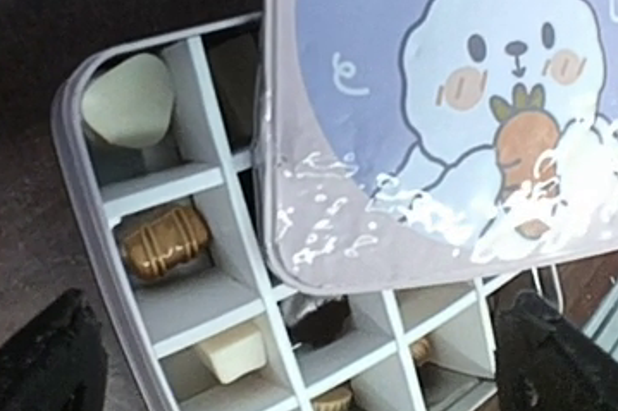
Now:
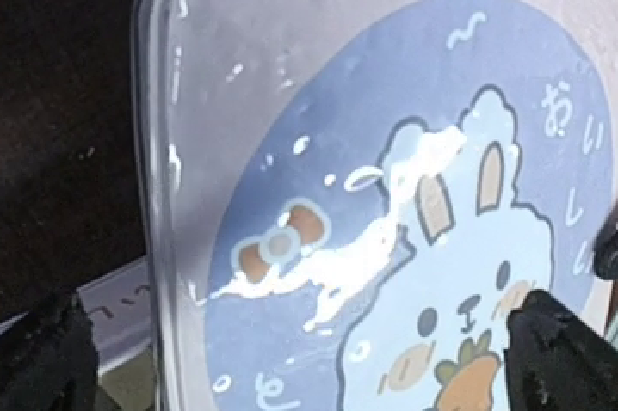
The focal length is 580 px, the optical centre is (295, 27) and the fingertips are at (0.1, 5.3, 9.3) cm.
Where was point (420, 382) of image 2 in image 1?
[476, 108]
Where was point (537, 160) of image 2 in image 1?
out of view
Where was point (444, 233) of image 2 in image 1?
out of view
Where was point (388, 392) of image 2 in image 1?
[445, 107]
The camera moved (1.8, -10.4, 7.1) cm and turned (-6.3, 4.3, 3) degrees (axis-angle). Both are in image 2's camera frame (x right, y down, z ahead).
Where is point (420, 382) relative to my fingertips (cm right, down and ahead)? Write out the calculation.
In image 1: (476, 108)
Lens distortion: too large to triangulate
Depth by eye ≈ 14.3 cm
Right of the camera ≈ 3.6 cm
Down from the camera ≈ 10.2 cm
Offset = (right, down, depth) - fingertips = (3.6, 10.2, 14.3) - (0.1, 5.3, 9.3) = (3.5, 4.9, 5.0) cm
Between the fingers? no
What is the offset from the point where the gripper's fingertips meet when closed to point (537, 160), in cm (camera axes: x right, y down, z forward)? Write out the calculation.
In image 1: out of view, so can't triangulate
Depth by eye ≈ 16.3 cm
Right of the camera ≈ 7.4 cm
Down from the camera ≈ 4.1 cm
Offset = (right, down, depth) - fingertips = (7.4, 4.1, 16.3) - (0.1, 5.3, 9.3) = (7.3, -1.2, 7.0) cm
Between the fingers? no
